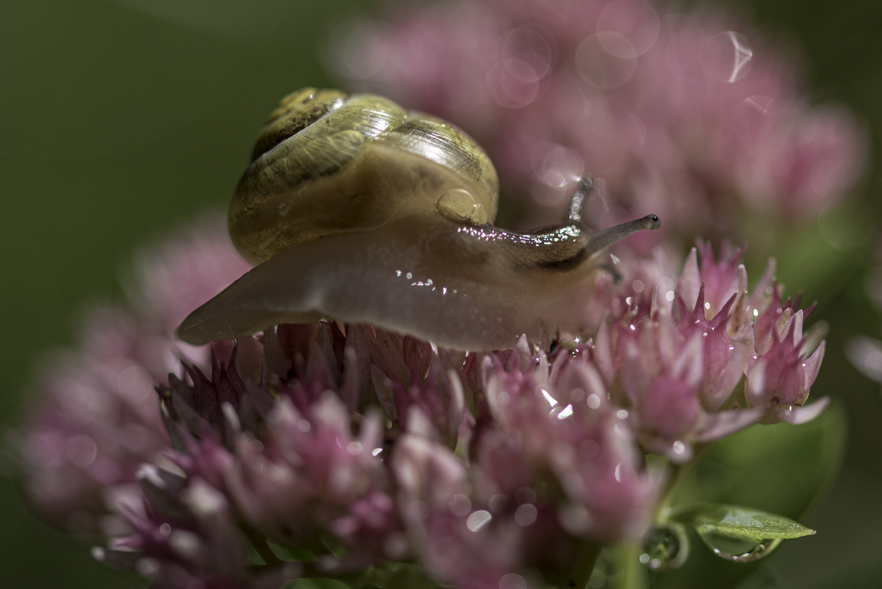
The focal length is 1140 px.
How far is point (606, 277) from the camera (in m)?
0.07
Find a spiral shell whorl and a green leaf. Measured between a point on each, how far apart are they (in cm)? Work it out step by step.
Spiral shell whorl: at (353, 173), depth ≈ 6.7 cm
Green leaf: at (766, 466), depth ≈ 7.6 cm
Gap across the image ≈ 3.3 cm
Depth gap = 7.6 − 6.7 = 0.9 cm
Total distance = √(gap across the image² + depth gap²) = √(3.3² + 0.9²) = 3.4 cm
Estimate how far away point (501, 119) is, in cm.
10.5
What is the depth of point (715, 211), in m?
0.10
